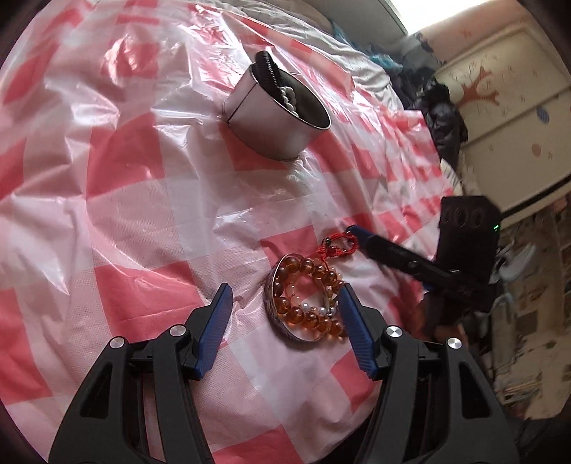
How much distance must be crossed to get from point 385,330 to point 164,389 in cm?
8.0

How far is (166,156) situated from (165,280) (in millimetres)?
82

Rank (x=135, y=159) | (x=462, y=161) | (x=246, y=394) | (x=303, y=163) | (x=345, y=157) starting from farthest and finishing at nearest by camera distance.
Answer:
(x=462, y=161) → (x=345, y=157) → (x=303, y=163) → (x=135, y=159) → (x=246, y=394)

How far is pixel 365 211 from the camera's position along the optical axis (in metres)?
0.241

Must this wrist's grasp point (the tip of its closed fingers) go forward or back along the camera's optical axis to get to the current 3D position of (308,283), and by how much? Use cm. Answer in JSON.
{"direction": "forward", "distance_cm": 2.8}

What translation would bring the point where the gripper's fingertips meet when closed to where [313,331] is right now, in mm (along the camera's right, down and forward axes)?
(20, 32, 7)

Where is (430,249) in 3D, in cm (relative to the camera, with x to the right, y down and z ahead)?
(26.6, 3.2, 33.5)

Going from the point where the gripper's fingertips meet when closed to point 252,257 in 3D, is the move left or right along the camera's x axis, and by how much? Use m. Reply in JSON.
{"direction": "left", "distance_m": 0.020}

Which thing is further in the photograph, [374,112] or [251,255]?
[374,112]

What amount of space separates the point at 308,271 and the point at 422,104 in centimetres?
103.6

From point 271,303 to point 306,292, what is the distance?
0.035m

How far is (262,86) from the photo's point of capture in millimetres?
145

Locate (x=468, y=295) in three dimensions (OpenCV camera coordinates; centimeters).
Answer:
(13.6, 4.7, 11.5)

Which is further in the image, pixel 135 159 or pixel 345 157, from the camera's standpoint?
pixel 345 157

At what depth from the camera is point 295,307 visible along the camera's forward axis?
13.8 cm

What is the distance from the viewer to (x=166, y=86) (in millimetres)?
133

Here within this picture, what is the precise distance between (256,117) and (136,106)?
97mm

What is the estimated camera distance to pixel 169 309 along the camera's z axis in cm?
8.8

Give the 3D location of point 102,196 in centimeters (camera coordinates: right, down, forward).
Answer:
(-10.7, -2.1, 9.6)

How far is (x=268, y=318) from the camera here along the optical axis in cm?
12.4

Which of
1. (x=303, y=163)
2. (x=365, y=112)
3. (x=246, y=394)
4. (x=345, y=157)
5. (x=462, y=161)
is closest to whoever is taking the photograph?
(x=246, y=394)

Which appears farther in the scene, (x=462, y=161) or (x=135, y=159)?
(x=462, y=161)

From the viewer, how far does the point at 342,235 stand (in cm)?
20.5

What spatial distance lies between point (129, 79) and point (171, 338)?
7.47 inches

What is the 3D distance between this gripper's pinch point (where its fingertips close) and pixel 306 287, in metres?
0.031

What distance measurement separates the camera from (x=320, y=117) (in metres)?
0.210

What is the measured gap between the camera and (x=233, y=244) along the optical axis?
13.8cm
